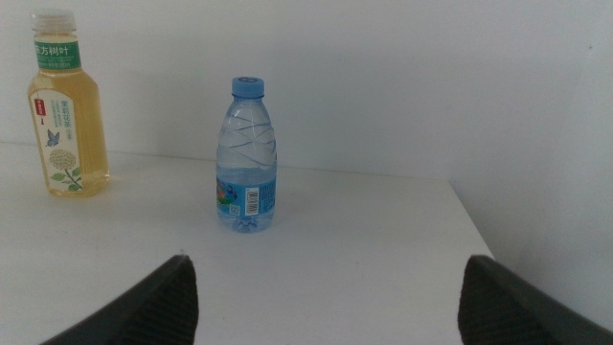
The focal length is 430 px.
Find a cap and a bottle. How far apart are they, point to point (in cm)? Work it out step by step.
Cap: pixel (247, 85), depth: about 42.4 cm
Bottle: pixel (62, 90), depth: about 46.1 cm
Gap across the image: about 20.0 cm
Depth gap = 46.1 - 42.4 = 3.7 cm
Straight-line distance = sqrt(gap across the image^2 + depth gap^2) = sqrt(20.0^2 + 3.7^2) = 20.3 cm
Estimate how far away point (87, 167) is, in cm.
50.6
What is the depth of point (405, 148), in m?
0.644
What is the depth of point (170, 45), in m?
0.590
